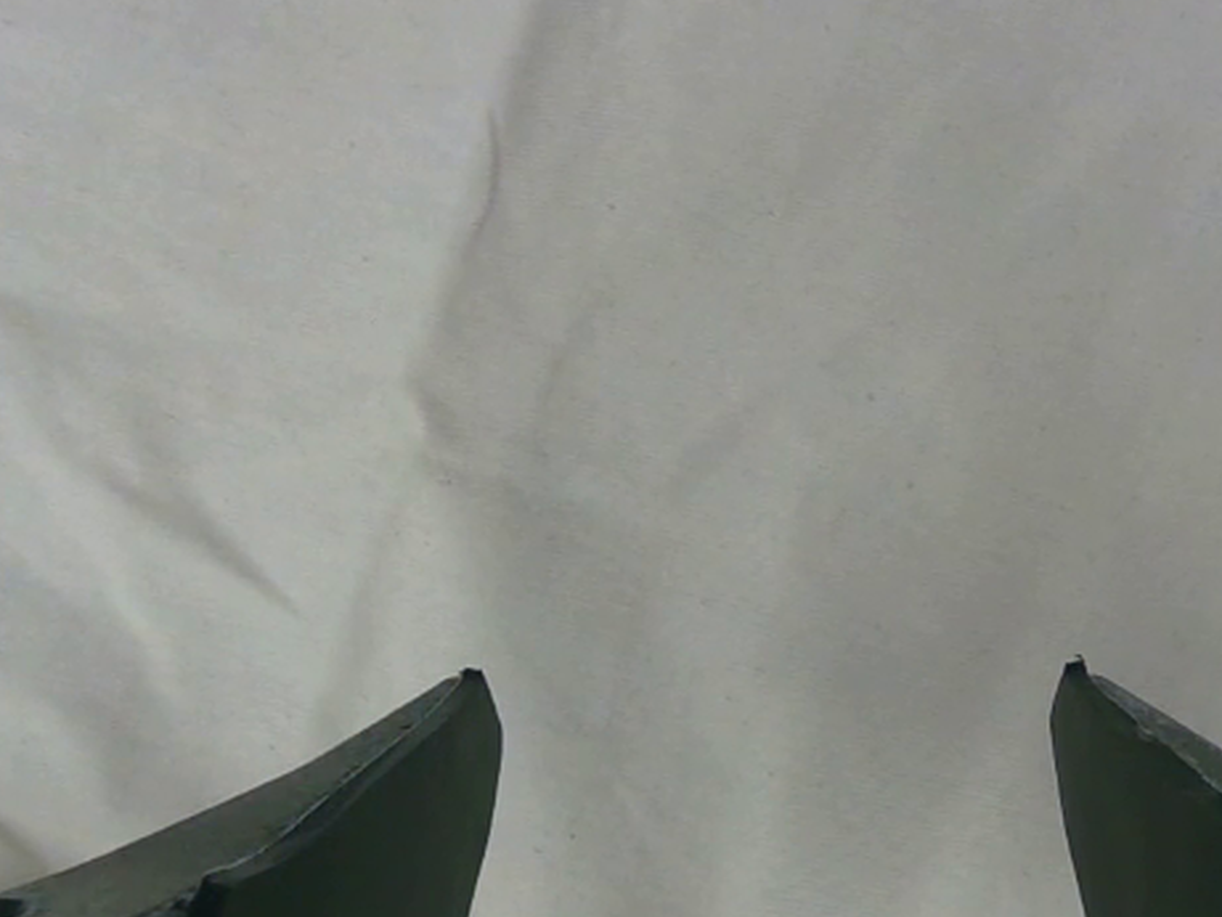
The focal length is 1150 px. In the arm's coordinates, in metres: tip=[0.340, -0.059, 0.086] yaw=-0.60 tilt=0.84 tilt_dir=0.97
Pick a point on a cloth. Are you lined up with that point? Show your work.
Cloth: pixel (754, 329)
Spot straight below the gripper: (773, 639)
Offset right in the picture: about -0.003 m
Offset up in the picture: about 0.060 m
Picture right, in the arm's axes = (cos(yaw), sin(yaw)) = (cos(-0.60), sin(-0.60)) = (0.825, -0.565)
Picture up, in the arm's axes = (-sin(yaw), cos(yaw)) = (0.565, 0.825)
Move = offset right * picture right + offset up * picture up = -0.003 * (0.825, -0.565) + 0.060 * (0.565, 0.825) = (0.031, 0.051) m
New position = tip + move = (0.340, -0.059) + (0.031, 0.051) = (0.371, -0.008) m
Distance to move = sqrt(0.031^2 + 0.051^2) = 0.060 m
Lined up (within 0.02 m)? 0.060 >= 0.02, so no
